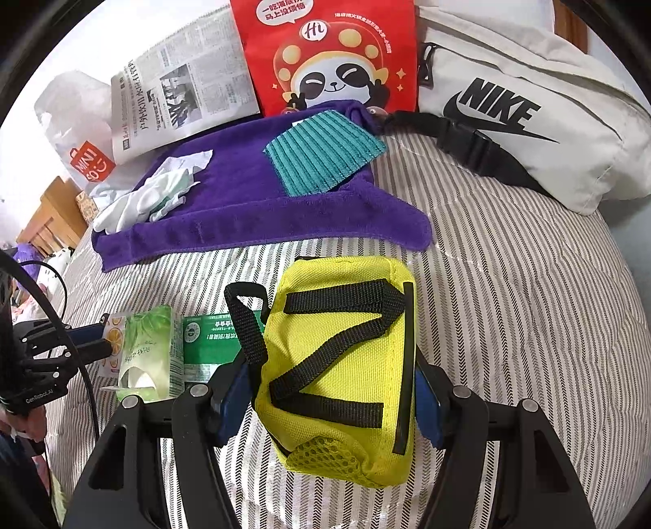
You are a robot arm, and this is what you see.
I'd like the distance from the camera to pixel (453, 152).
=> 23.6 cm
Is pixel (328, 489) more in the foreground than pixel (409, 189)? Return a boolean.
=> True
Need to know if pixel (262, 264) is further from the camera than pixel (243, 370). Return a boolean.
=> True
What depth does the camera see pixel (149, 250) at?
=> 20.9 cm
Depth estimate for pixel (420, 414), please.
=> 7.9 cm
